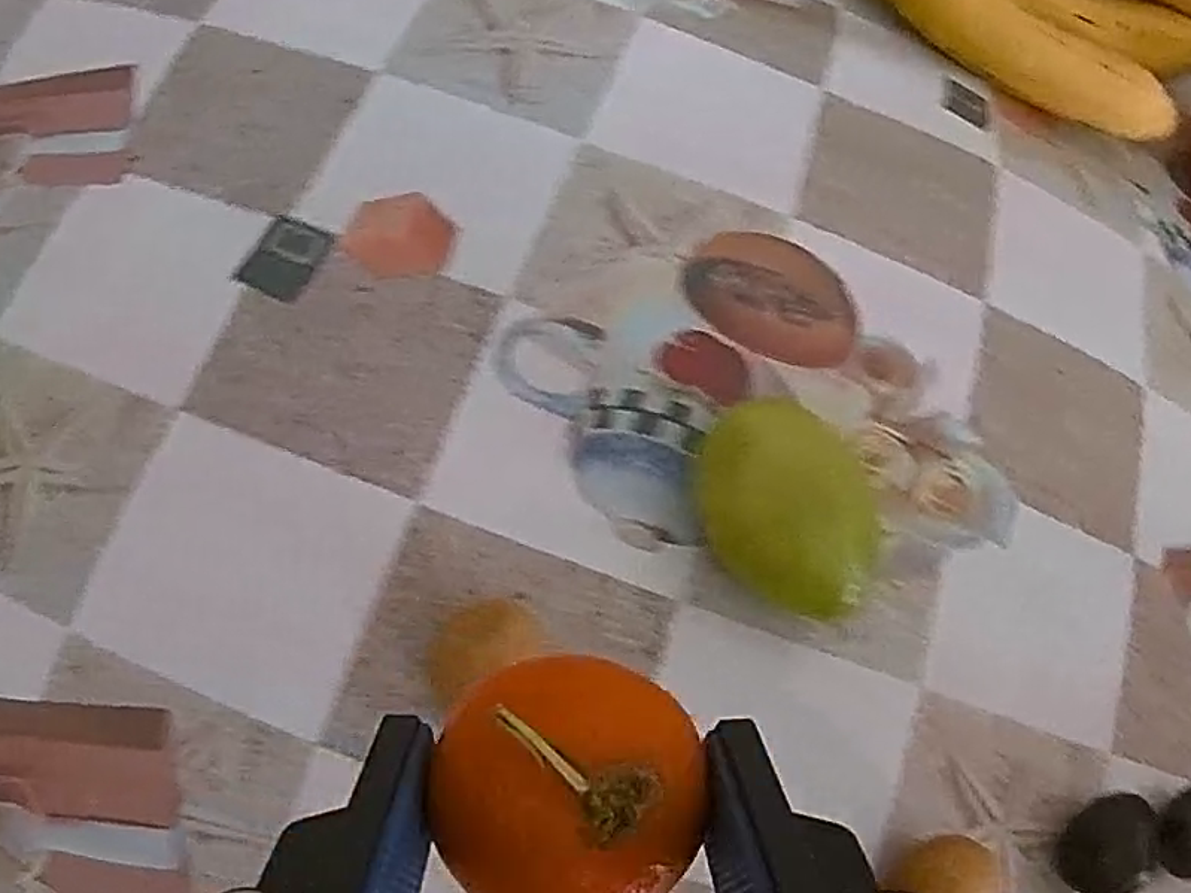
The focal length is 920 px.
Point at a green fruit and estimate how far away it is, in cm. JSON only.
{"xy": [784, 489], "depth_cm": 19.2}
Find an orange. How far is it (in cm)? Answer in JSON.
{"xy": [520, 840], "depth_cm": 9.6}
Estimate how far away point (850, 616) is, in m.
0.219
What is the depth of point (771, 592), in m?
0.200
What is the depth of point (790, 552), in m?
0.193
